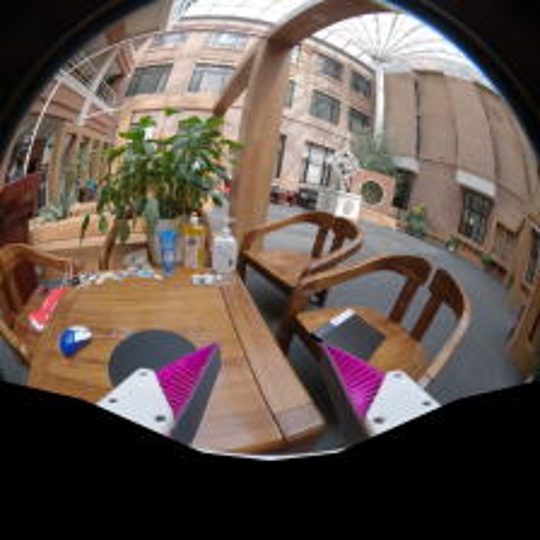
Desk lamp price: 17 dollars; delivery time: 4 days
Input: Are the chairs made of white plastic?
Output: No, they're brown wood.
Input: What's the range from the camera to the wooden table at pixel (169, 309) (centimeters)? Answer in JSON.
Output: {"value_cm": 52.0}
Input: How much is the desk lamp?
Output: 17 dollars
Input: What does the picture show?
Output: A gripper with magenta-lined fingers reaches over a wooden table with a plant, bottles and other small items, in a glass-roofed courtyard with wooden chairs.
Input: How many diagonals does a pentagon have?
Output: A pentagon has five diagonals.
